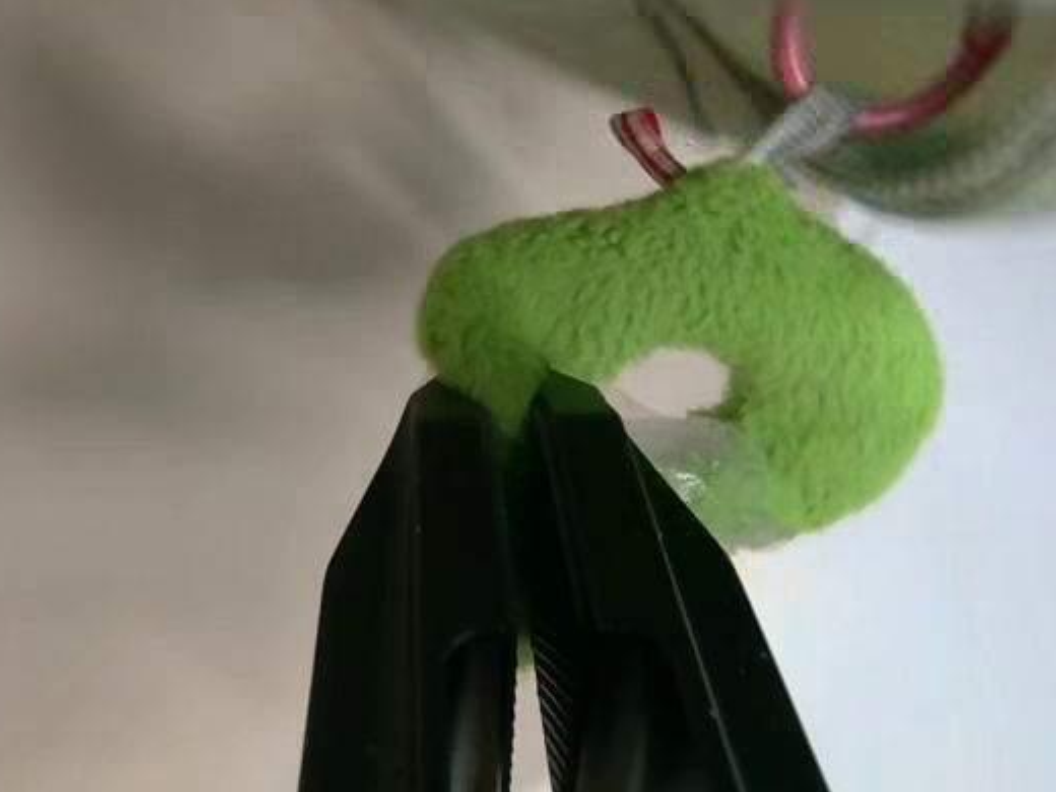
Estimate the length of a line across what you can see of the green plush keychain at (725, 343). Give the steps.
Actual size ~ 6.0 cm
Edges: (495, 227), (921, 442)
Apparent size = sqrt((921 - 495)**2 + (442 - 227)**2) = 477 px
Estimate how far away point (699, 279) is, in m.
0.090
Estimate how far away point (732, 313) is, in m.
0.091
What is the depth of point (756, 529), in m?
0.100
